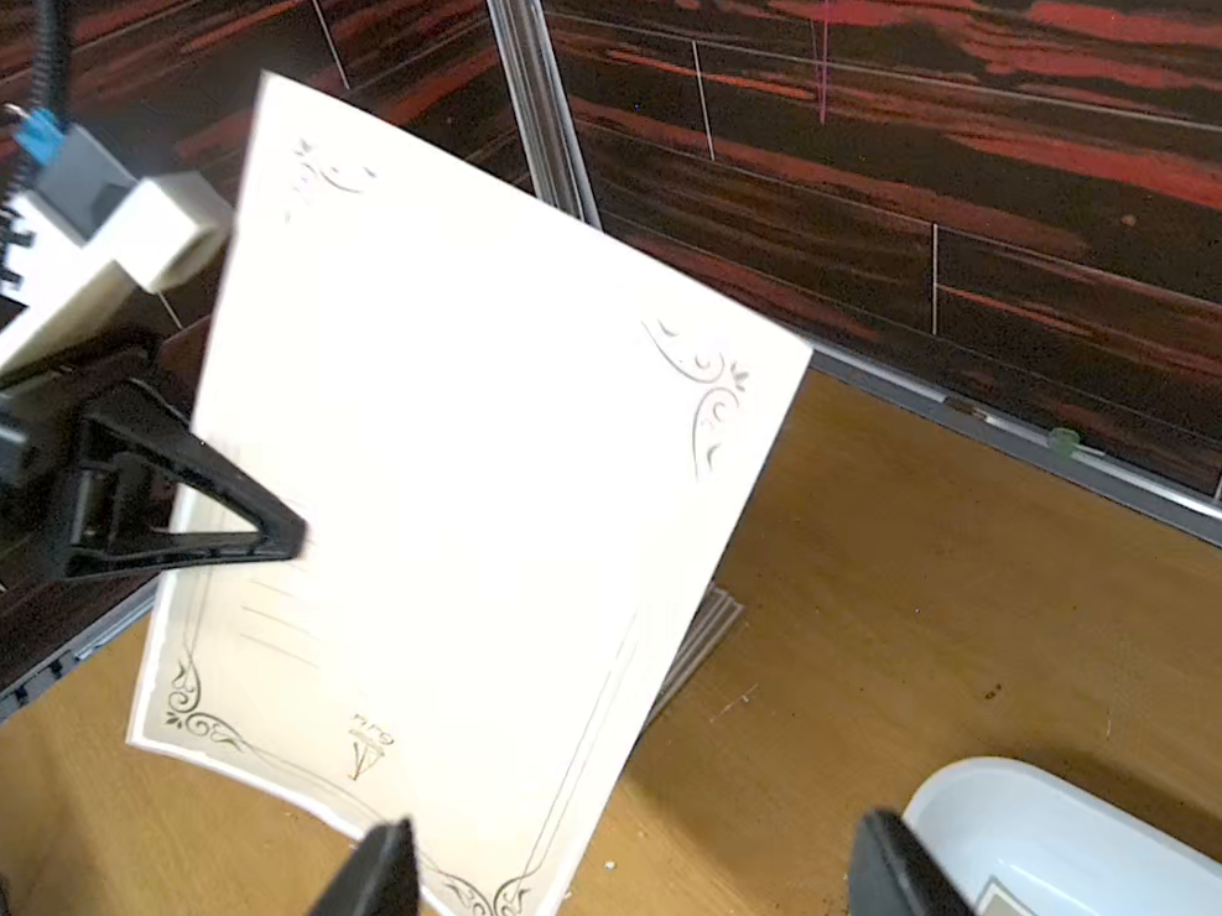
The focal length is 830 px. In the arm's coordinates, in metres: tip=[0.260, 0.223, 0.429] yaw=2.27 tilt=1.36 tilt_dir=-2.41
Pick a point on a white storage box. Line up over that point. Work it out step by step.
White storage box: at (1211, 874)
Spot straight below the gripper: below the picture
Offset right in the picture ≈ 0.214 m
Offset up in the picture ≈ 0.126 m
Picture right, in the arm's axes = (cos(yaw), sin(yaw)) = (cos(2.27), sin(2.27)) = (-0.644, 0.765)
Picture up, in the arm's axes = (-sin(yaw), cos(yaw)) = (-0.765, -0.644)
Move = offset right × picture right + offset up × picture up = 0.214 × (-0.644, 0.765) + 0.126 × (-0.765, -0.644) = (-0.234, 0.083) m
New position = tip + move = (0.260, 0.223) + (-0.234, 0.083) = (0.026, 0.306) m
Distance to move = √((-0.234)² + 0.083²) = 0.248 m
Lined up to begin with (within 0.02 m)? 0.248 ≥ 0.02, so no
